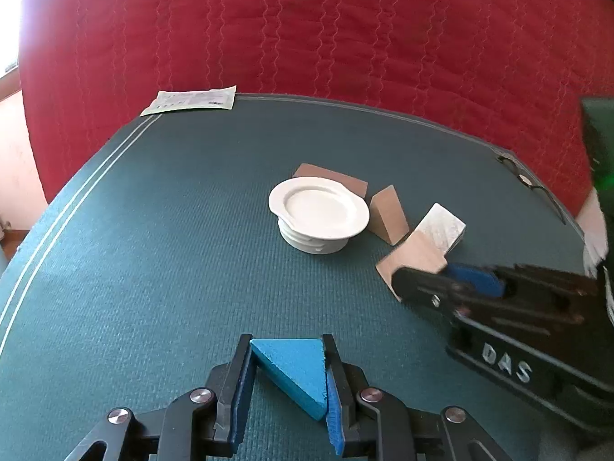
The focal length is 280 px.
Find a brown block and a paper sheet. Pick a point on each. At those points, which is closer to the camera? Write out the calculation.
Brown block: at (306, 170), depth ≈ 22.2 cm
Paper sheet: at (208, 98), depth ≈ 37.2 cm
Depths: 22.2 < 37.2
Closer: brown block
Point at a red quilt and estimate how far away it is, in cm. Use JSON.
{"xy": [291, 32], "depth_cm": 35.6}
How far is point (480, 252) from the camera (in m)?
0.204
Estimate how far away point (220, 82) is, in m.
0.418
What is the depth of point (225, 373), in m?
0.092
